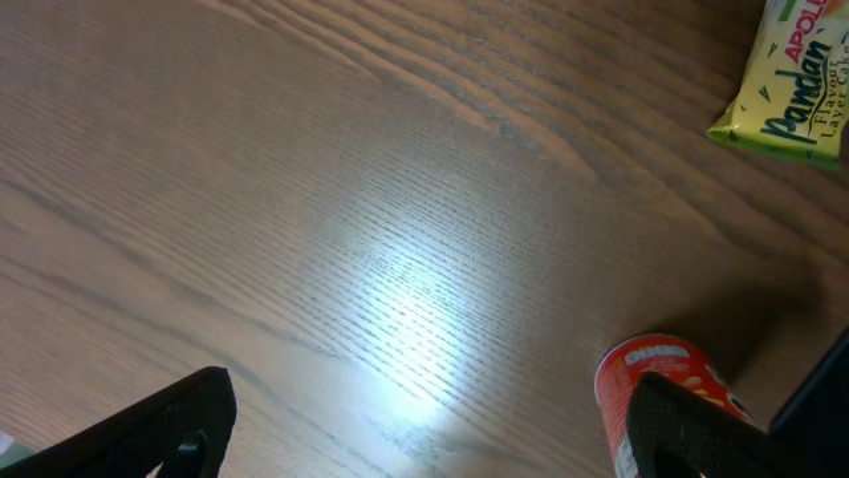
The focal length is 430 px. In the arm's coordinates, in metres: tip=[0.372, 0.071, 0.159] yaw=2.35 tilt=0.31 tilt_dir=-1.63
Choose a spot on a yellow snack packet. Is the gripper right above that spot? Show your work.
Yellow snack packet: pixel (783, 120)
Going straight down, the gripper lands at: (486, 234)
Gap right in the image ≈ 0.133 m
Gap up in the image ≈ 0.064 m
Image right, in the arm's axes = (cos(yaw), sin(yaw)) = (cos(2.35), sin(2.35)) = (-0.703, 0.711)
Image up, in the arm's axes = (-sin(yaw), cos(yaw)) = (-0.711, -0.703)
Move = gap right * image right + gap up * image up = 0.133 * (-0.703, 0.711) + 0.064 * (-0.711, -0.703) = (-0.139, 0.050) m
New position = tip + move = (0.372, 0.071) + (-0.139, 0.050) = (0.233, 0.121) m
Length of the move = sqrt((-0.139)^2 + 0.050^2) = 0.148 m
Lined up (within 0.02 m)? 0.148 >= 0.02, so no
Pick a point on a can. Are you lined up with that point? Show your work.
Can: pixel (655, 352)
Going straight down, the gripper lands at: (486, 234)
Gap right in the image ≈ 0.094 m
Gap up in the image ≈ -0.055 m
Image right, in the arm's axes = (cos(yaw), sin(yaw)) = (cos(2.35), sin(2.35)) = (-0.703, 0.711)
Image up, in the arm's axes = (-sin(yaw), cos(yaw)) = (-0.711, -0.703)
Move = gap right * image right + gap up * image up = 0.094 * (-0.703, 0.711) + (-0.055) * (-0.711, -0.703) = (-0.027, 0.105) m
New position = tip + move = (0.372, 0.071) + (-0.027, 0.105) = (0.345, 0.176) m
Length of the move = sqrt((-0.027)^2 + 0.105^2) = 0.108 m
Lined up (within 0.02 m)? 0.108 >= 0.02, so no
